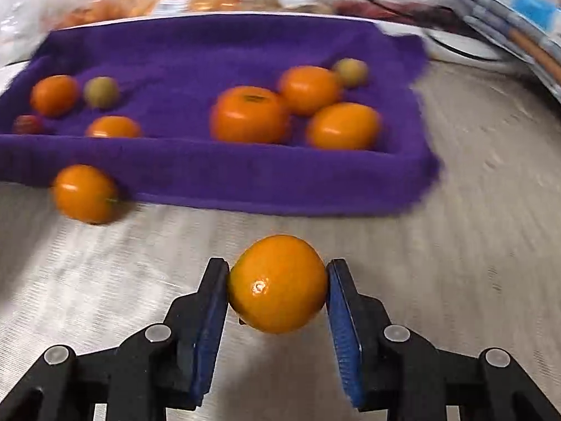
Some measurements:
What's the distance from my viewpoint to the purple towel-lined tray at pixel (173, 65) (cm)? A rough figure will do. Close to 30 cm.
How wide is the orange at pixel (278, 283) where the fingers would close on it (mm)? It's about 33 mm across.
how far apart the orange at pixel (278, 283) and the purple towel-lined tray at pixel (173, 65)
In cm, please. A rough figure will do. Around 26 cm, point to point.
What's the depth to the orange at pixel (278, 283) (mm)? I'd estimate 101 mm.
